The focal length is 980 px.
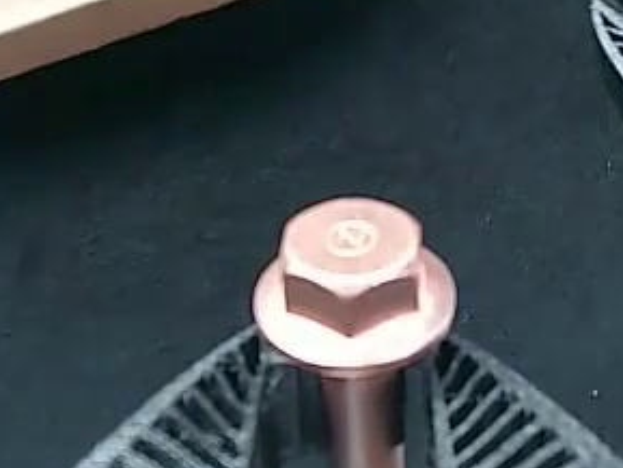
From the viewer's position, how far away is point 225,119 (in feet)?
0.998

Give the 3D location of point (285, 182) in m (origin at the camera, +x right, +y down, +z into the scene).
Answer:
(-0.008, -0.016, 0.302)

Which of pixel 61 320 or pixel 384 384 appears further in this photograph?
pixel 61 320

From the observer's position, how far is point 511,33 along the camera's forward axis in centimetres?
31.0

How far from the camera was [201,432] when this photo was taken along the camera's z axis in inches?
4.22

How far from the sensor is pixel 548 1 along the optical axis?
312 mm

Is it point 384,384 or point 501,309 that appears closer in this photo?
point 384,384

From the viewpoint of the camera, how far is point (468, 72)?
30.8 cm

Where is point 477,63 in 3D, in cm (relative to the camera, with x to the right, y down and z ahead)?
(5.3, -5.5, 30.8)

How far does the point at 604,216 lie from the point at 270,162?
0.107m

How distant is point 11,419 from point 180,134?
3.65 inches

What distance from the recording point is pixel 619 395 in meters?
0.295

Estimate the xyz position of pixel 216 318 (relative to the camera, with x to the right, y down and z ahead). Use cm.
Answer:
(-2.7, 2.4, 29.3)

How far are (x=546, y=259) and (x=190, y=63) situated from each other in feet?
0.412

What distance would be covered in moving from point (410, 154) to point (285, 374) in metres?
0.192

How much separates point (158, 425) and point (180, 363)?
185 mm

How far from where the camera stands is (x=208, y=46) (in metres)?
0.308

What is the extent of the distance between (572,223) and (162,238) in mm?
126

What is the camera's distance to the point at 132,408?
0.288 meters

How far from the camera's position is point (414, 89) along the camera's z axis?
30.7 cm

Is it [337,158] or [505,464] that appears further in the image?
[337,158]
